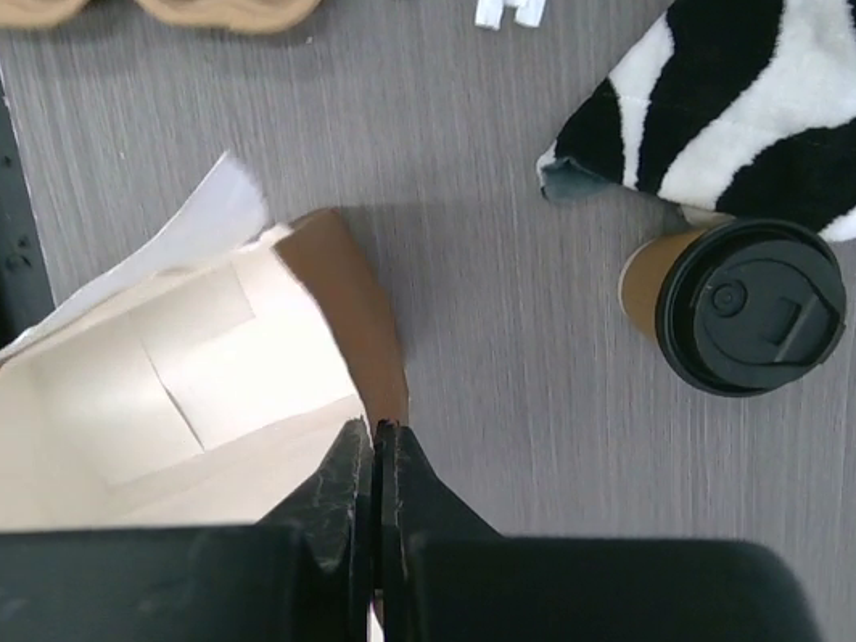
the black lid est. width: 8.3 cm
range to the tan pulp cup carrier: 30.5 cm
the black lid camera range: 29.4 cm
